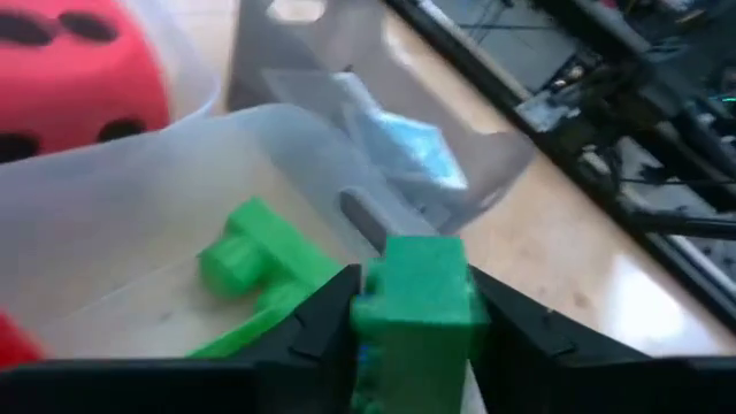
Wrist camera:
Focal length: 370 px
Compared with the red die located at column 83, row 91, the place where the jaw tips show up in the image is lower.
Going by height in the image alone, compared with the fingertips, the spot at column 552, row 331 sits lower.
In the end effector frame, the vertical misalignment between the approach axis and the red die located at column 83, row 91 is 51 millimetres up.
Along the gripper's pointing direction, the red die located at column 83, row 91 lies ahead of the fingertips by 26 millimetres.
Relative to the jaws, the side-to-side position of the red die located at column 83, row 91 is 102 millimetres left.
